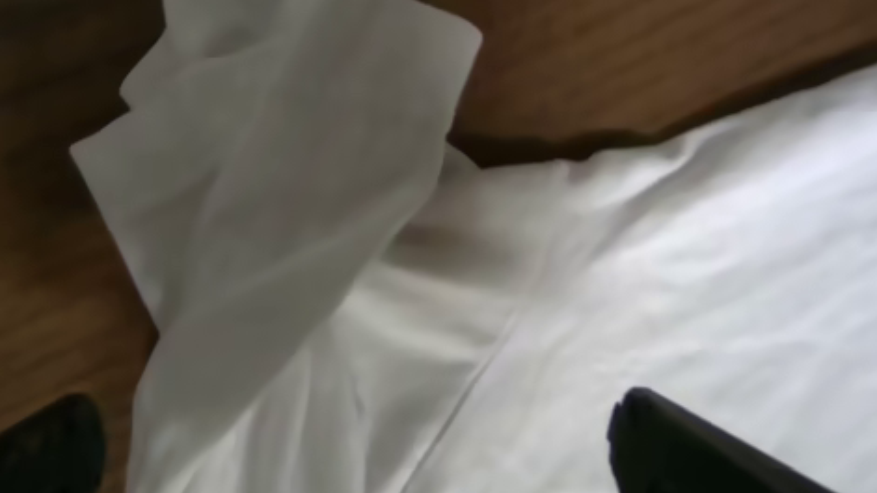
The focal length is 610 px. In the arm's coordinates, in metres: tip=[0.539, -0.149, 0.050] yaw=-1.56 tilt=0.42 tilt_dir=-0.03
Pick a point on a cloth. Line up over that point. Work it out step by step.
Cloth: at (418, 307)
Spot straight below the gripper: (349, 338)
Offset right in the image ≈ 0.016 m
Offset up in the image ≈ 0.008 m
Image right, in the arm's axes = (cos(yaw), sin(yaw)) = (cos(-1.56), sin(-1.56)) = (0.011, -1.000)
Image up, in the arm's axes = (-sin(yaw), cos(yaw)) = (1.000, 0.011)
Move = offset right × image right + offset up × image up = 0.016 × (0.011, -1.000) + 0.008 × (1.000, 0.011) = (0.008, -0.016) m
Goal = tip + move = (0.539, -0.149) + (0.008, -0.016) = (0.547, -0.165) m
Length of the move = √(0.008² + (-0.016)²) = 0.018 m
Already lined up (within 0.02 m)? 0.018 < 0.02, so yes
